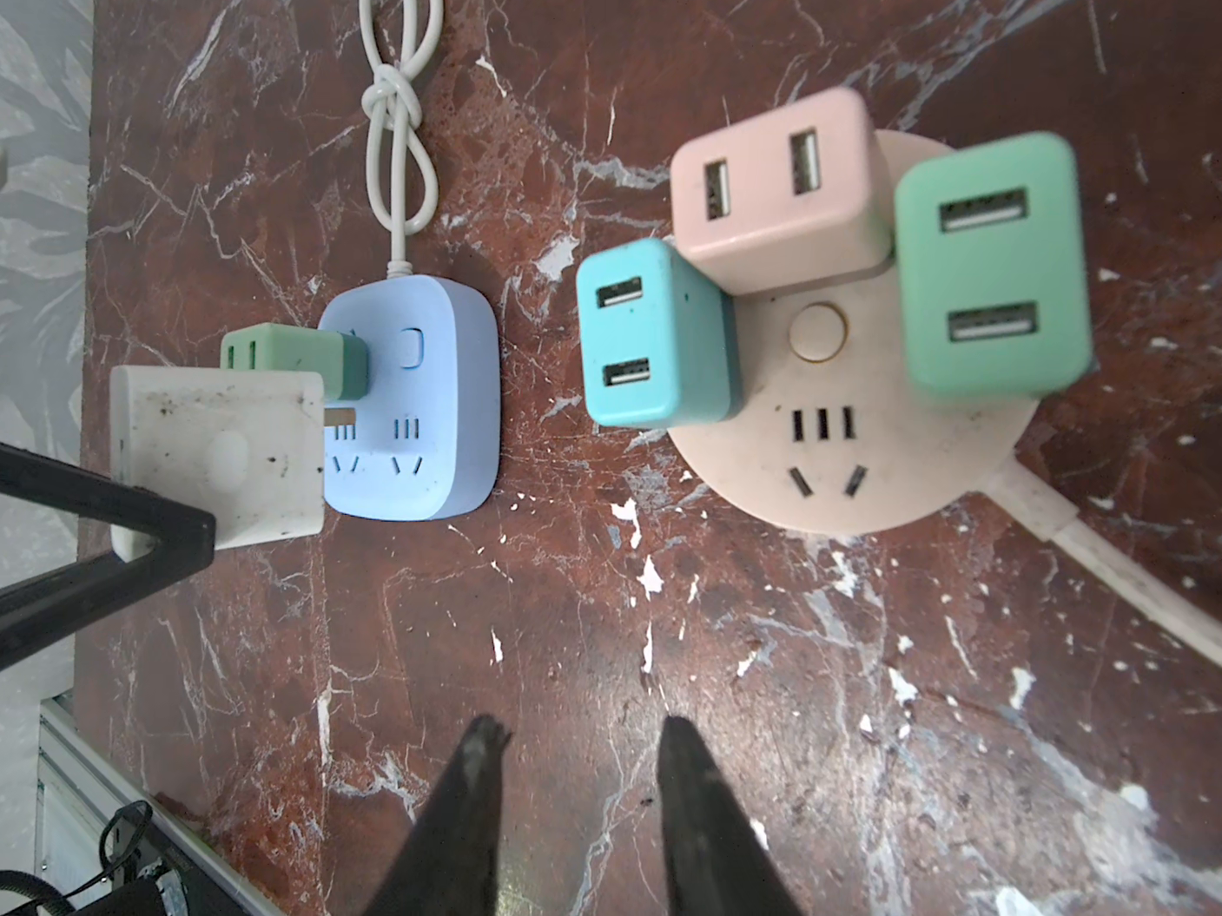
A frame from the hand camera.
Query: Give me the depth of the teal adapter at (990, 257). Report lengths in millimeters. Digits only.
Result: 99
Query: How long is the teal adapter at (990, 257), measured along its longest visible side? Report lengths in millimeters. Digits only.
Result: 40
